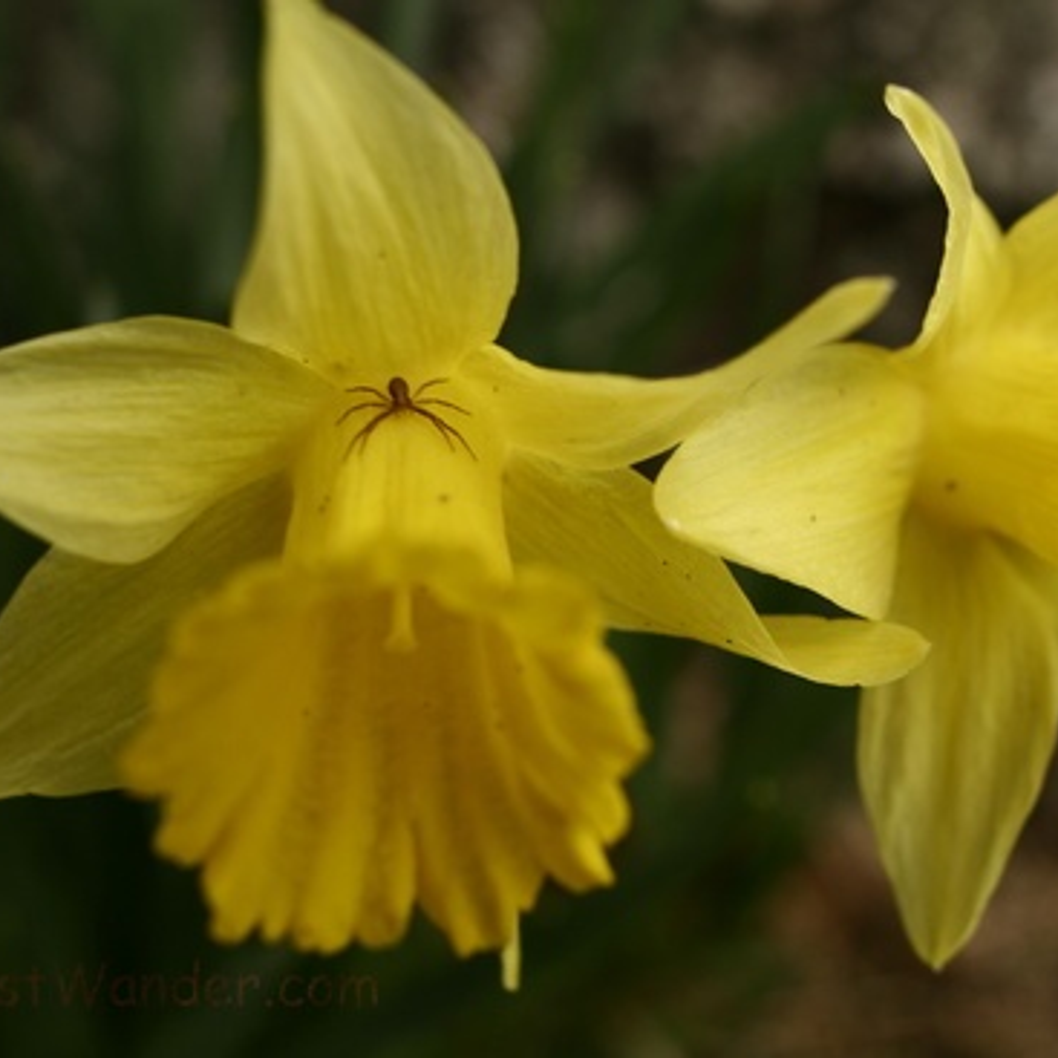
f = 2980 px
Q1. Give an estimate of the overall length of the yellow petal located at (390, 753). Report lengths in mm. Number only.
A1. 38

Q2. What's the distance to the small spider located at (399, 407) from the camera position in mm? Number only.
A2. 227

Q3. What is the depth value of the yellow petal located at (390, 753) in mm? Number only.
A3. 223

